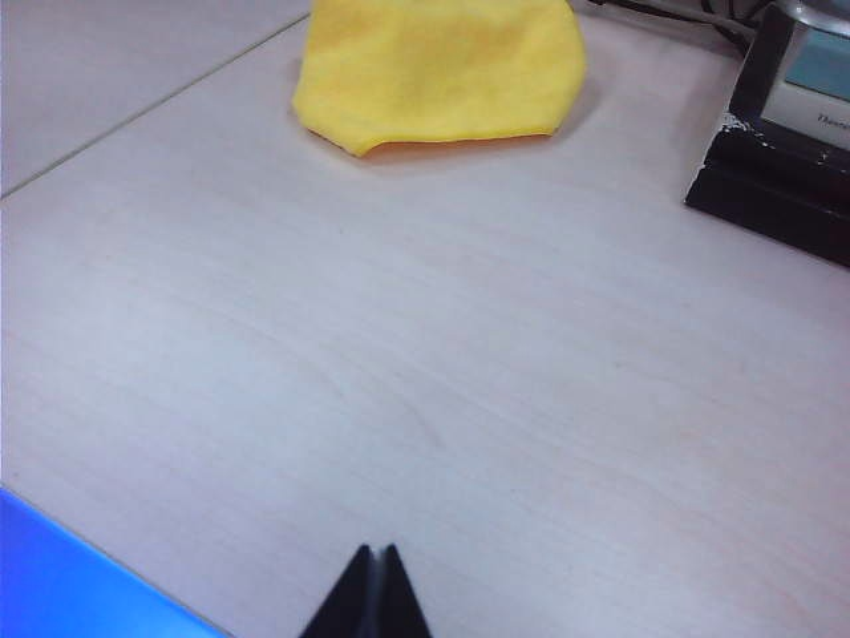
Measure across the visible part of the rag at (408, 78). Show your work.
Actual size ≈ 19.5 cm
Opposite edges: (299, 78), (583, 78)
Apparent size = 583 − 299 = 284 px
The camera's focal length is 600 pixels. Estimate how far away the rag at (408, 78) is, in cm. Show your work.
Distance from the camera = focal length × actual size / apparent size = 600 × 19.5 / 284 = 41.2 cm
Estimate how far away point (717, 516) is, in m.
0.242
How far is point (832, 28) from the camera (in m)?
0.323
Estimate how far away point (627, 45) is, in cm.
51.2
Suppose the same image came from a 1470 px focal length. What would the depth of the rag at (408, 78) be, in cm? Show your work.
Distance from the camera = focal length × actual size / apparent size = 1470 × 19.5 / 284 = 100.9 cm
